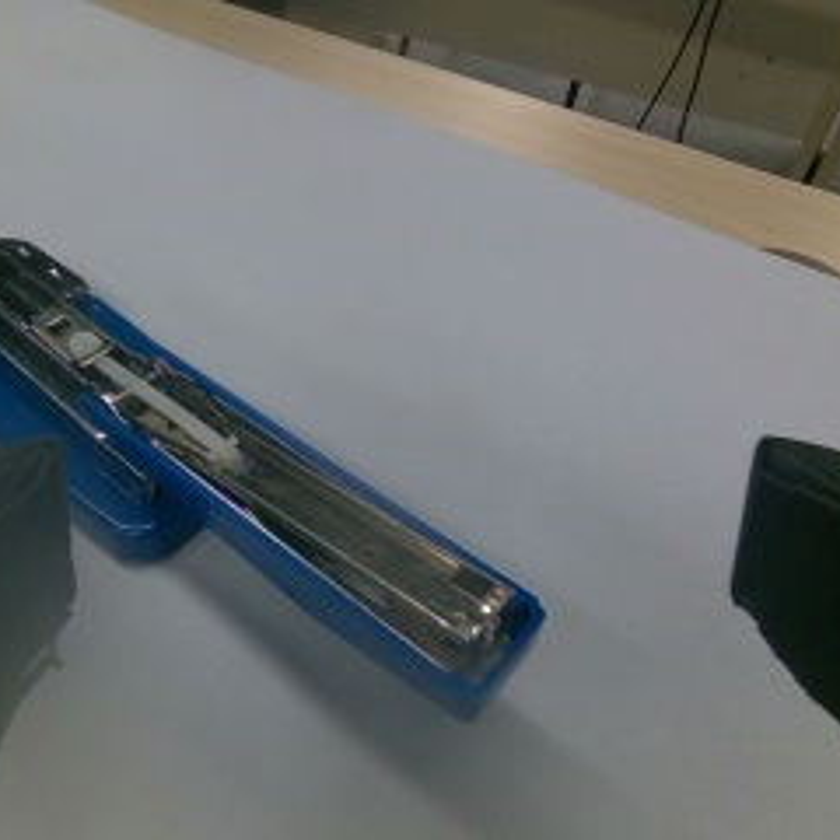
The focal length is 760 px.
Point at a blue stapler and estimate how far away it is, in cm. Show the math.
Pixel: (29, 358)
Edges: (120, 558), (235, 395)
Apparent size = √((235 - 120)² + (558 - 395)²) = 199 px
Real size ≈ 4.9 cm
Depth = focal length × real size / apparent size = 760 × 4.9 / 199 = 18.7 cm
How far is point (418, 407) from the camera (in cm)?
22.2
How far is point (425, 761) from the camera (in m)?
0.153
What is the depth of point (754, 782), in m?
0.150
